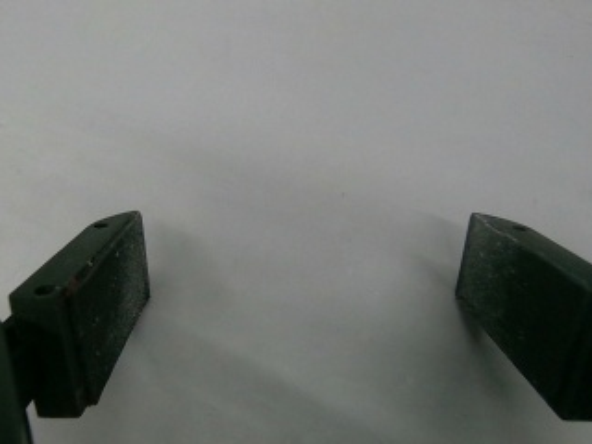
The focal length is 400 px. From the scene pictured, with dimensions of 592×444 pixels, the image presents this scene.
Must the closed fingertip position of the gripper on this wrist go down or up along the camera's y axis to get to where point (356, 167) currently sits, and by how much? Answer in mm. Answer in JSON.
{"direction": "up", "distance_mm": 23}

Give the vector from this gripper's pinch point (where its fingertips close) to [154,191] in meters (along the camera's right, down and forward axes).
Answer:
(-0.042, -0.015, 0.000)

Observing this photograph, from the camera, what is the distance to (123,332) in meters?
0.076

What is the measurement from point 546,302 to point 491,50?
114 millimetres

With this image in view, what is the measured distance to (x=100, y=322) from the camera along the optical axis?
2.61 inches

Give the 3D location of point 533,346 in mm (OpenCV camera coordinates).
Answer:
(41, 22, 73)

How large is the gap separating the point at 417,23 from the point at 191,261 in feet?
0.402

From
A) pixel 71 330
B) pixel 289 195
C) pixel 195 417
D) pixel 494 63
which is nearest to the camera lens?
pixel 71 330

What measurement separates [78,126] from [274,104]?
6.2 centimetres

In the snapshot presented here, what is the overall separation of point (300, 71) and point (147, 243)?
78mm

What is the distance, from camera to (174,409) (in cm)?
8.9

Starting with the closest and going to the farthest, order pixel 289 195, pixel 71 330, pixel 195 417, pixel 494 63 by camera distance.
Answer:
pixel 71 330
pixel 195 417
pixel 289 195
pixel 494 63

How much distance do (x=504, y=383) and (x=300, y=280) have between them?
0.054m

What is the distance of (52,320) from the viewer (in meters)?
0.056

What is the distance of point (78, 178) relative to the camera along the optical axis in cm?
11.2

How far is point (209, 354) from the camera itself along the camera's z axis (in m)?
0.095

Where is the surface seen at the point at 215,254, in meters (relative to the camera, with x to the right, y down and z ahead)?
(-0.022, 0.009, 0.106)

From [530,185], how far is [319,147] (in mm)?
64

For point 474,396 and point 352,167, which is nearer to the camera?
point 474,396

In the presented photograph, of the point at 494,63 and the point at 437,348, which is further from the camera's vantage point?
the point at 494,63

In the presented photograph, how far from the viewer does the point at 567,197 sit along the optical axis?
12.4 cm

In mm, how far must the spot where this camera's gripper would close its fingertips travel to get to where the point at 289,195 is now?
15

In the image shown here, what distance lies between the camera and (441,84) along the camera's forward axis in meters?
0.141

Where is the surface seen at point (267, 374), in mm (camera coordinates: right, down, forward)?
(-7, 36, 94)

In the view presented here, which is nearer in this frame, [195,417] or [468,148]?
[195,417]

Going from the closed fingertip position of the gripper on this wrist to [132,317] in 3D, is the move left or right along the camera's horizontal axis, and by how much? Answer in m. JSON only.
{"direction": "left", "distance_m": 0.035}

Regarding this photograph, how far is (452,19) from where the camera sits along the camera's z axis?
156 millimetres
